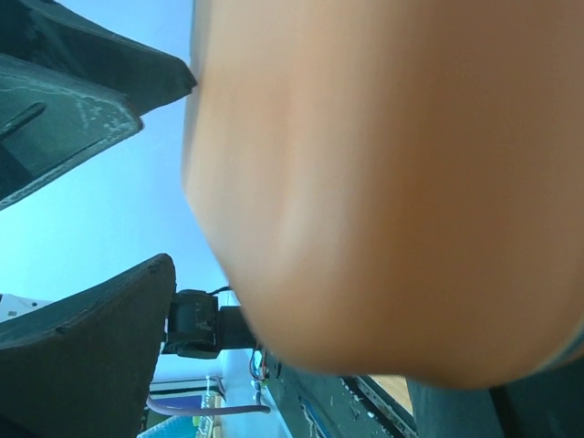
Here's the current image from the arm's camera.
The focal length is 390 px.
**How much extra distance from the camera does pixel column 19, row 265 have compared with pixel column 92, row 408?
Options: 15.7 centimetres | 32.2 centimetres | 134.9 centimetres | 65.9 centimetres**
65.9 centimetres

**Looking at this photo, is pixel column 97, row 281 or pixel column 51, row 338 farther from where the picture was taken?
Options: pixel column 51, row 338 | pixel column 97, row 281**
pixel column 97, row 281

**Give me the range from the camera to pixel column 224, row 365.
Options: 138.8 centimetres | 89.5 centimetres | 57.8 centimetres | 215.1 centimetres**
89.5 centimetres

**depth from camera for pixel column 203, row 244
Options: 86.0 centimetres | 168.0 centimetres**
86.0 centimetres

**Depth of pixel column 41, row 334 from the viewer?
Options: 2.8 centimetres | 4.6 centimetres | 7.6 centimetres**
7.6 centimetres

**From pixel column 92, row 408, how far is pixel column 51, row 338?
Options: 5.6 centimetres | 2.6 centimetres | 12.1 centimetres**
2.6 centimetres

